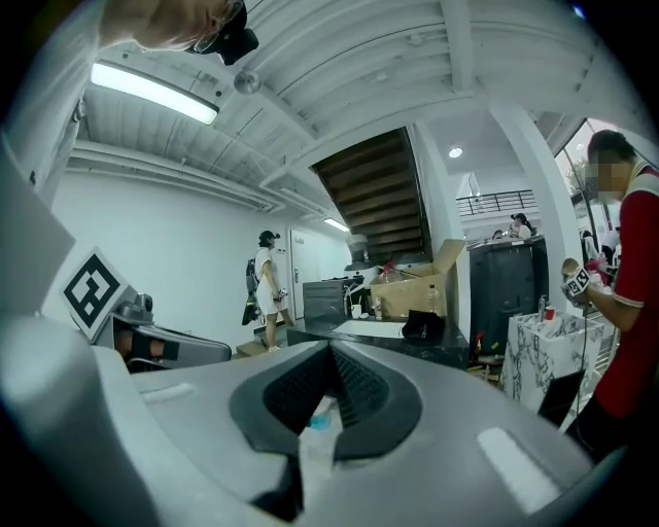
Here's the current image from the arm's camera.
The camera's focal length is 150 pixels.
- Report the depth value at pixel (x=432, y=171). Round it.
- 46 in.
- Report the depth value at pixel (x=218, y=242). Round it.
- 85 in.
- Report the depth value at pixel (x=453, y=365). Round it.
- 18 in.
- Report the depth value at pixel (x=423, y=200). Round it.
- 95 in.
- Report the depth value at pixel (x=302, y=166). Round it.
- 72 in.
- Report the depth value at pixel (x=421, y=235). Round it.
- 99 in.
